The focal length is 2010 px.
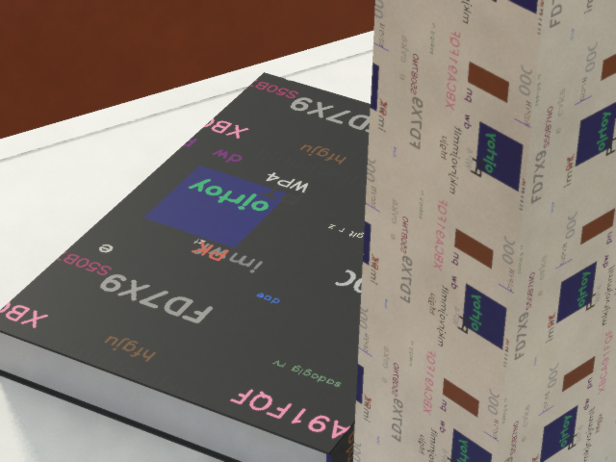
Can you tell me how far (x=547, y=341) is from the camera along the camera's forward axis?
1.869 feet

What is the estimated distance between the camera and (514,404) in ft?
1.879

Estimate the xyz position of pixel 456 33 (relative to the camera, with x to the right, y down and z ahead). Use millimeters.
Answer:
(39, -51, 522)

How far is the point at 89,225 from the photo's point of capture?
78.6 centimetres

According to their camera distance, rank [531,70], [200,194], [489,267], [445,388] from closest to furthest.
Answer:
[531,70]
[489,267]
[445,388]
[200,194]

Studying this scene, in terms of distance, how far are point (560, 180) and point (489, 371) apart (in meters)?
0.063

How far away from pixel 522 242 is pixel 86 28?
99.2 centimetres

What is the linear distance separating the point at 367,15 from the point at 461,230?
113.9 centimetres

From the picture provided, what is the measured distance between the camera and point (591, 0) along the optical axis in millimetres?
508

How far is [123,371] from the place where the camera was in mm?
680

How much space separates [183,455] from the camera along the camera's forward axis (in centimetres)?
67.7

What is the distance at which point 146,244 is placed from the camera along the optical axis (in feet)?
2.427

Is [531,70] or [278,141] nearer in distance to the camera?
[531,70]

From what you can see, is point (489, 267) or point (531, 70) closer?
point (531, 70)

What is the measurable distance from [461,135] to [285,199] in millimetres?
236

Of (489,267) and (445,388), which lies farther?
(445,388)

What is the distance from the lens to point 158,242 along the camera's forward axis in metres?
0.742

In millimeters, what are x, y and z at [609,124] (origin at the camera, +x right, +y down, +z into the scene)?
(81, -29, 541)

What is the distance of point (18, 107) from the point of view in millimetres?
1487

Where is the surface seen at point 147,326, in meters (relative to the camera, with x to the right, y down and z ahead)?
(-0.056, 0.033, 0.700)

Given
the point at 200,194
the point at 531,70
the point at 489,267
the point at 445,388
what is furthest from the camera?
the point at 200,194

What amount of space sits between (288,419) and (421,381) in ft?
0.266
